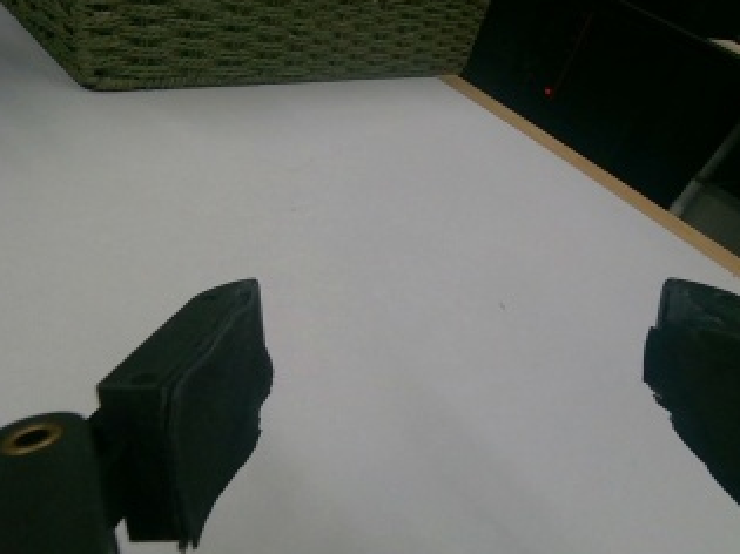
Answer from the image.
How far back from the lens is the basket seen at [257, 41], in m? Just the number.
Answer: 0.365
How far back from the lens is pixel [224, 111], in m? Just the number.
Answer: 0.342
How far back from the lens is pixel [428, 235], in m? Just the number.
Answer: 0.299
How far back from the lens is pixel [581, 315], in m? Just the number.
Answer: 0.281
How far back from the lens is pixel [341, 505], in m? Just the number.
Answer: 0.167
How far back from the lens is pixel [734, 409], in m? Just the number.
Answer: 0.070
